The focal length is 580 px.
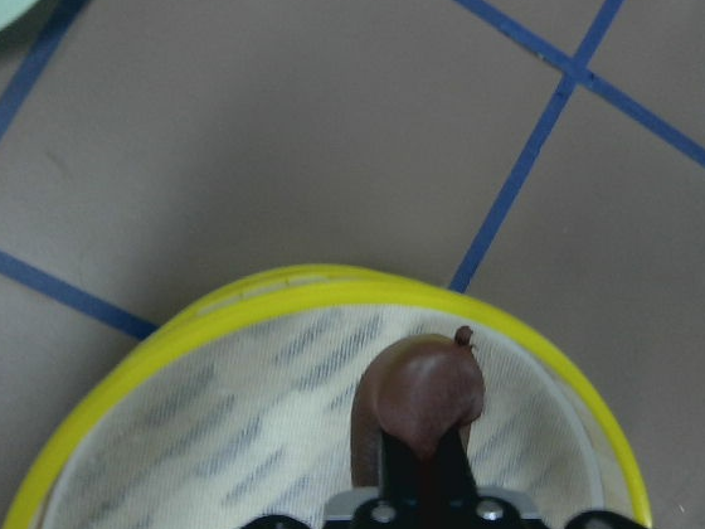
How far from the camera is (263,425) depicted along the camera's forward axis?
22.1 centimetres

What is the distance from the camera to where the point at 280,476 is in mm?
223

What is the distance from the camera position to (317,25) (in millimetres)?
305

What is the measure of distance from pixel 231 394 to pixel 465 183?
17.6 centimetres

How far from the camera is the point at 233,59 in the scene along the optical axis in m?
0.298

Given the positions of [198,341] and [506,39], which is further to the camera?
[506,39]

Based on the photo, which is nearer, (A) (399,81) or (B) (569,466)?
(B) (569,466)

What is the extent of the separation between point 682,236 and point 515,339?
0.205 meters

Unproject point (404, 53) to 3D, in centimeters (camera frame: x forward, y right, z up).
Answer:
(31.3, 2.8, 11.5)

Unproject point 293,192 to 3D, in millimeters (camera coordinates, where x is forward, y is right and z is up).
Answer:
(306, -31, 38)

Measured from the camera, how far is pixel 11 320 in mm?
287

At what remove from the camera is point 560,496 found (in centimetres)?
24.1

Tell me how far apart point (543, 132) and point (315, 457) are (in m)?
0.219

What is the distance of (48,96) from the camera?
0.935 feet

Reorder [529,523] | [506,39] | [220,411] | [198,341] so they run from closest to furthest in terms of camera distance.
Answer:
[529,523]
[198,341]
[220,411]
[506,39]

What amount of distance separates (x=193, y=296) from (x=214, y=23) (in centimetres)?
13.9

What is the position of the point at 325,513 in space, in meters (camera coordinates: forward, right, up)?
(0.122, -0.006, -0.052)

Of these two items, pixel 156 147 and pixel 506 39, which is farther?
pixel 506 39

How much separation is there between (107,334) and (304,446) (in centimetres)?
12.9

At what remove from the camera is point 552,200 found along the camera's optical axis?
1.084 ft

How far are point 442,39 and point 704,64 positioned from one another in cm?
16.7

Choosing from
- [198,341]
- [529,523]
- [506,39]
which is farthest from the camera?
[506,39]

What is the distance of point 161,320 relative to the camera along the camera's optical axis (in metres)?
0.298
